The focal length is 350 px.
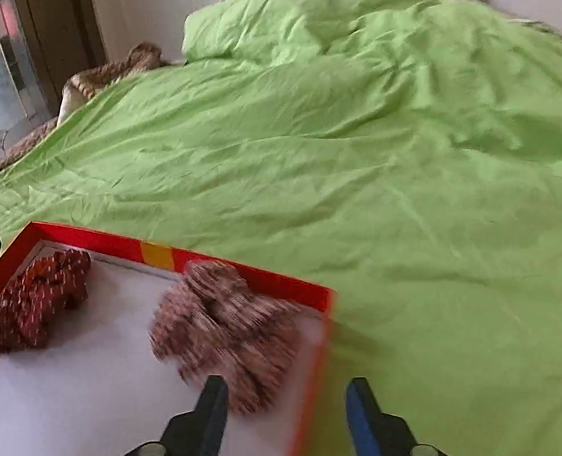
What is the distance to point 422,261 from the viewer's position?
0.249 metres

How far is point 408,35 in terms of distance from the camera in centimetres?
37.0

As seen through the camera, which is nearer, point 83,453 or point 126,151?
point 83,453

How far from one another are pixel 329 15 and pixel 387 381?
46.2cm

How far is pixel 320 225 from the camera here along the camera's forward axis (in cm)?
28.3

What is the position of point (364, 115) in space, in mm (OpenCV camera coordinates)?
(96, -135, 389)

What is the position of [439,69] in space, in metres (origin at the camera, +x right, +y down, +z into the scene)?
(0.186, -0.200, 0.362)

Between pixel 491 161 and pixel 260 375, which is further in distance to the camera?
pixel 491 161

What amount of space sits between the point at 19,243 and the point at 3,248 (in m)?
0.047

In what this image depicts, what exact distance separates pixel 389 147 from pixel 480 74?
0.509 ft

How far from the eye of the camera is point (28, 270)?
0.706ft

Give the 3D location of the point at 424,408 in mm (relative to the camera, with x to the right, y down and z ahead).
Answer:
(83, 100, 168)

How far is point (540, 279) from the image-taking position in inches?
8.96

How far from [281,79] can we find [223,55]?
0.186m

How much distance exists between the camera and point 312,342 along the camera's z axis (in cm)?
20.1

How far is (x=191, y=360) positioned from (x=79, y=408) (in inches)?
3.31

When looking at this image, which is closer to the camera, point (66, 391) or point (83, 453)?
point (83, 453)

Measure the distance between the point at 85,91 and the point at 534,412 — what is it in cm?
71.2

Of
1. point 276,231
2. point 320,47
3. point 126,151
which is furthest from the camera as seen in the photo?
point 320,47

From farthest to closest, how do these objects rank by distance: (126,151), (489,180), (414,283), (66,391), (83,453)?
1. (126,151)
2. (489,180)
3. (414,283)
4. (66,391)
5. (83,453)

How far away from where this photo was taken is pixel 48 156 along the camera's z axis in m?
0.403

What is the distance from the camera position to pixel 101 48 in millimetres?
892

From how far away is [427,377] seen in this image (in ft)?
0.597
